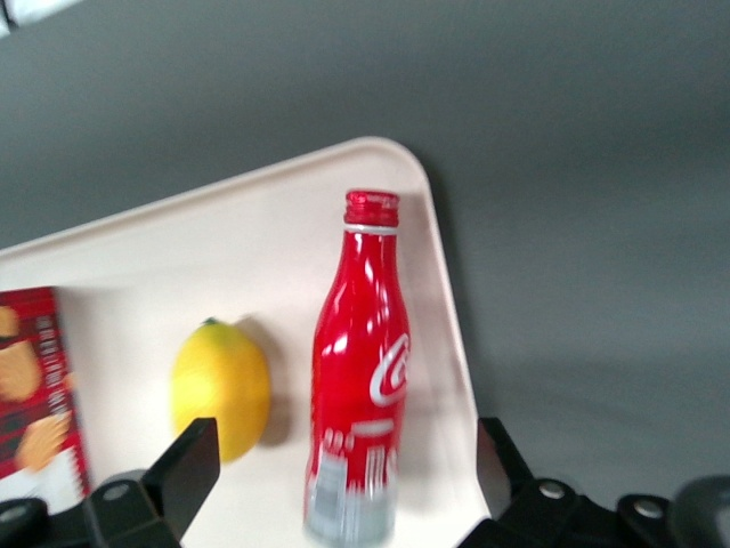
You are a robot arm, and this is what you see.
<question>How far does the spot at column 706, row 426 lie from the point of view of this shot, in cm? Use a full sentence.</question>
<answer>The camera sees the spot at column 706, row 426 at a depth of 23.0cm.</answer>
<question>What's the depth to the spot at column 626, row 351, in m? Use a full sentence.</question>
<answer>Along the camera's viewing axis, the spot at column 626, row 351 is 0.238m out.</answer>
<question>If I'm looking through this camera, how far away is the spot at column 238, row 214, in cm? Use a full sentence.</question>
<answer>The camera is separated from the spot at column 238, row 214 by 28.7cm.</answer>
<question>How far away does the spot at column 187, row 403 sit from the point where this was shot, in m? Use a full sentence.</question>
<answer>Measured from the camera, the spot at column 187, row 403 is 0.244m away.</answer>
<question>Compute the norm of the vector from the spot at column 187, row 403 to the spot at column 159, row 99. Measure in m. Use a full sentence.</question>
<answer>The estimated distance from the spot at column 159, row 99 to the spot at column 187, row 403 is 0.203m.</answer>
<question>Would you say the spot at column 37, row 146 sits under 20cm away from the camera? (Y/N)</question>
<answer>N</answer>
